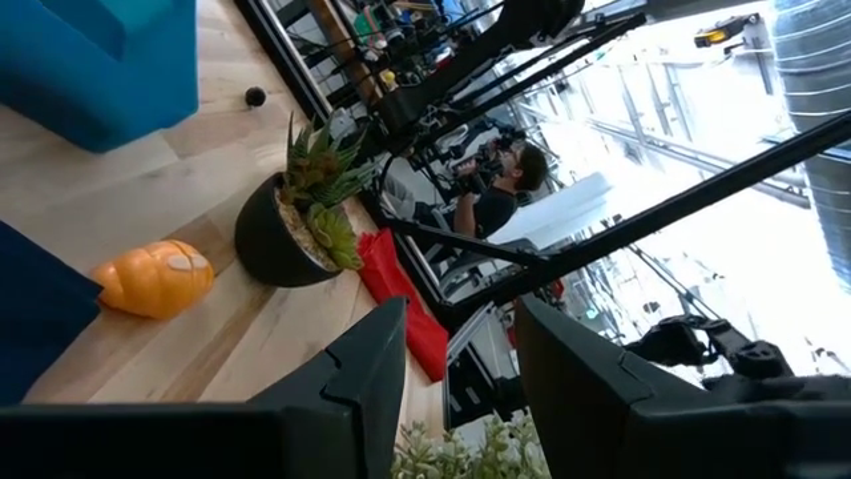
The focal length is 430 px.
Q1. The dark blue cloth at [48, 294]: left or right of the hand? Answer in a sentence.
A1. I'd say left.

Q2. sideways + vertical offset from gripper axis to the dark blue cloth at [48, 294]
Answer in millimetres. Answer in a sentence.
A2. Go 185 millimeters to the left and 34 millimeters down.

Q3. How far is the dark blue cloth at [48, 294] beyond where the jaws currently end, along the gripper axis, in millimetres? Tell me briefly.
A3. Estimated 79 millimeters.

